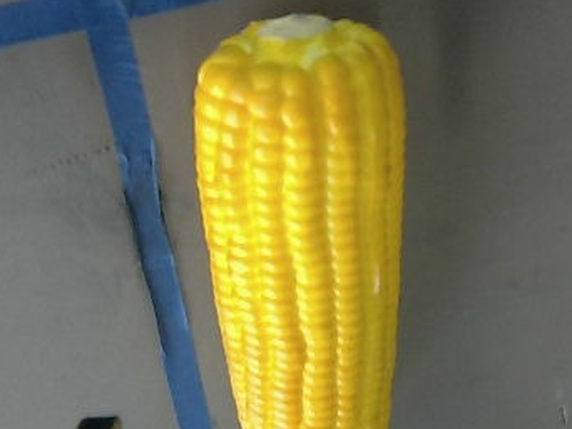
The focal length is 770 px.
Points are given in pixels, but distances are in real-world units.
distance from the spot at (373, 324) to the spot at (275, 211): 46 mm.
the spot at (413, 64) or the spot at (275, 211) farther away: The spot at (413, 64).
camera-to-spot at (454, 312) distance: 266 mm.
the spot at (234, 90) or the spot at (373, 324) farther away: The spot at (373, 324).
distance camera to the spot at (7, 232): 208 mm.
the spot at (412, 114) distance from lens: 222 mm.
